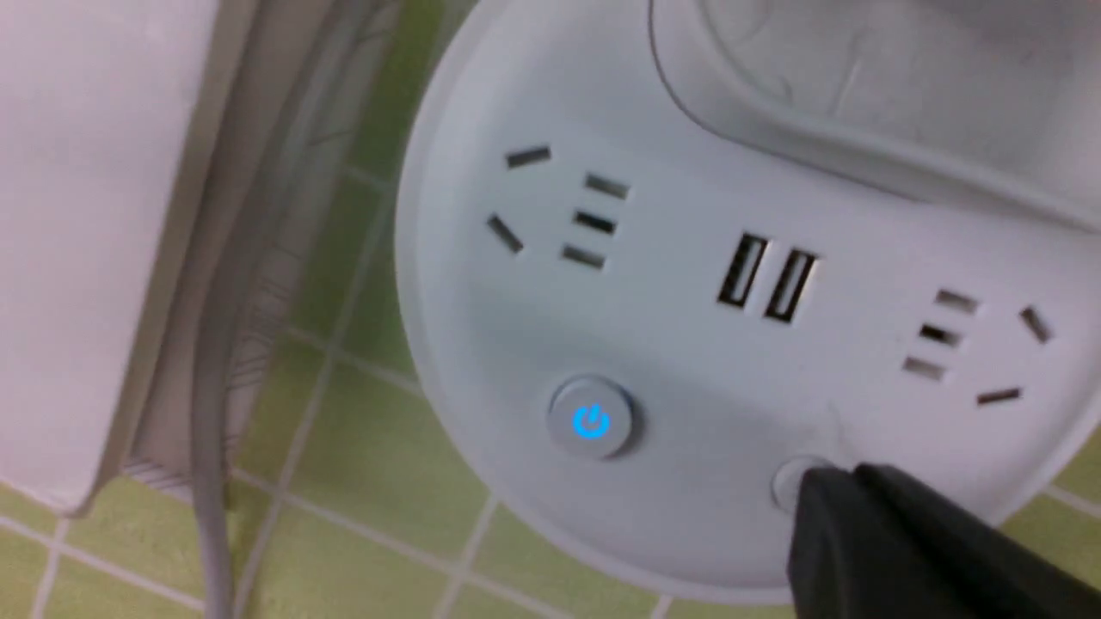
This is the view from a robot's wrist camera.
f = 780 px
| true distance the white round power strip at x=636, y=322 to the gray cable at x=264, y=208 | 8cm |
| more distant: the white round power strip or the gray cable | the gray cable |
